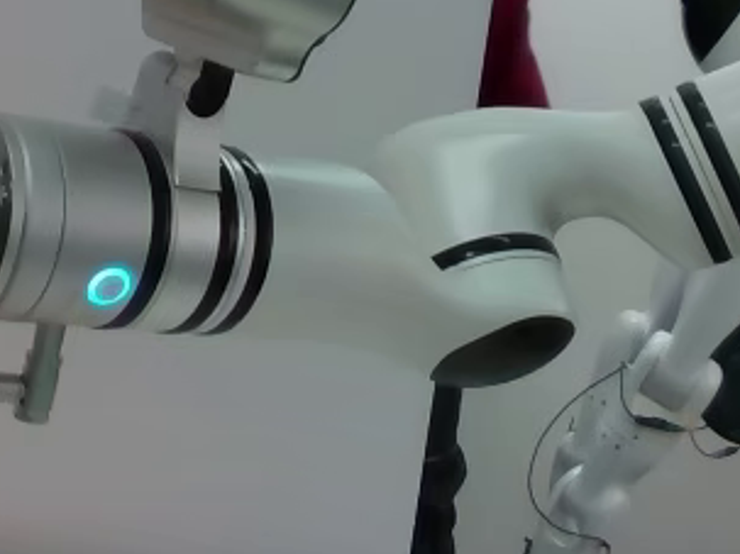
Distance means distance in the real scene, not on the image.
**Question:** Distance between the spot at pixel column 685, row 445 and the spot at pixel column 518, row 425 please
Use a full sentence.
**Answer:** The spot at pixel column 518, row 425 lies at a distance from the spot at pixel column 685, row 445 of about 26.6cm.

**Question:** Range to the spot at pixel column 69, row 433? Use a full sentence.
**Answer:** In this image, the depth of the spot at pixel column 69, row 433 is roughly 84.3cm.

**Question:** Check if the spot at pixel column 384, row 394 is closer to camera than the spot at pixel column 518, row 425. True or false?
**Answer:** true

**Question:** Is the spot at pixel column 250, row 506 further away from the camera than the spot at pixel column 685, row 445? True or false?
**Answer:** false

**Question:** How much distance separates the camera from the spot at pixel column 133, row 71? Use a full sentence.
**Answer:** The camera's distance to the spot at pixel column 133, row 71 comes out to 83.6cm.

